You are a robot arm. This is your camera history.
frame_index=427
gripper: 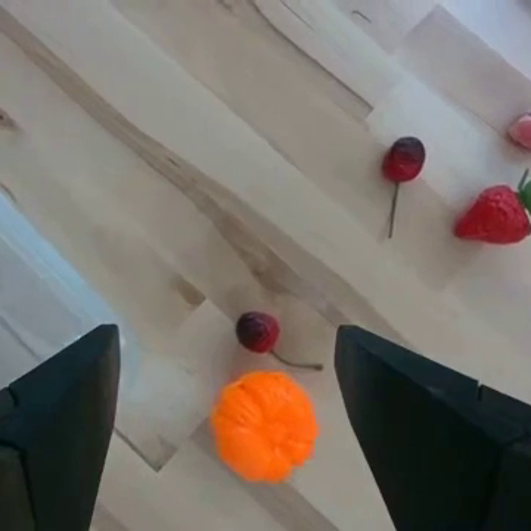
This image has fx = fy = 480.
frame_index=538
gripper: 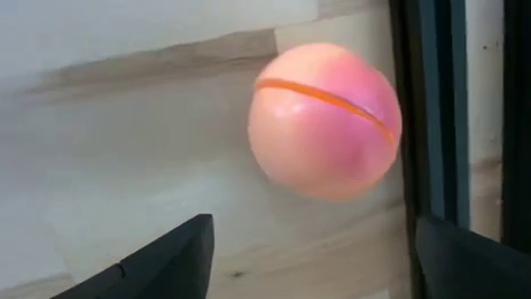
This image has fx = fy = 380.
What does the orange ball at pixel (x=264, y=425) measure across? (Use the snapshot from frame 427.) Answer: 5.2 centimetres.
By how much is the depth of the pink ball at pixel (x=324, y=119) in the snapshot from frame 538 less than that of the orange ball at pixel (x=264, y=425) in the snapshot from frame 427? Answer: 11.3 centimetres.
